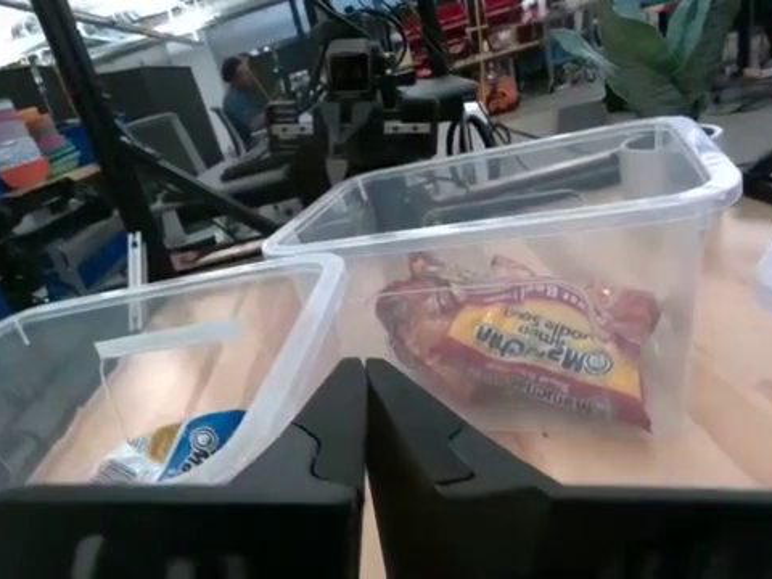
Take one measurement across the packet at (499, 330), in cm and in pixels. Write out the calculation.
Physical size ≈ 14.5 cm
Opposite edges: (376, 311), (640, 353)
Apparent size = √((640 − 376)² + (353 − 311)²) = 267 px
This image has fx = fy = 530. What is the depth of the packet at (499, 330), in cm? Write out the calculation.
Depth = focal length × physical size / apparent size = 530 × 14.5 / 267 = 28.8 cm
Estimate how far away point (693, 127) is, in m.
0.318
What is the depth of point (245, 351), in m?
0.326
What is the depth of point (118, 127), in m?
0.740
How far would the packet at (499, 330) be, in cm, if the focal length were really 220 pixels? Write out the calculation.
Depth = focal length × physical size / apparent size = 220 × 14.5 / 267 = 11.9 cm
